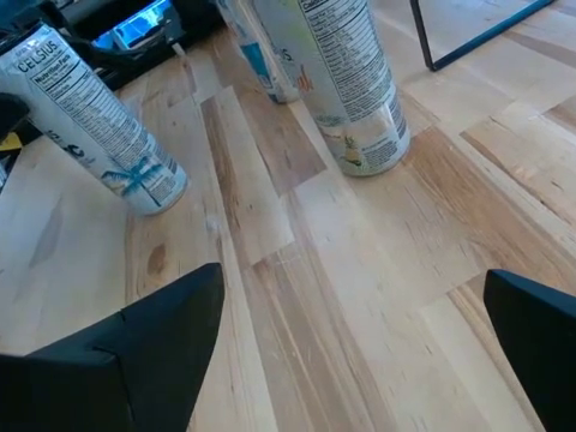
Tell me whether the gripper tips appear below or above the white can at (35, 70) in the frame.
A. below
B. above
A. below
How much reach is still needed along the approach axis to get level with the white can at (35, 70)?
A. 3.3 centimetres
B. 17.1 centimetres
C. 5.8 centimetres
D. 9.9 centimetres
B. 17.1 centimetres
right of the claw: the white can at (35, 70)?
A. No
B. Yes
A. No
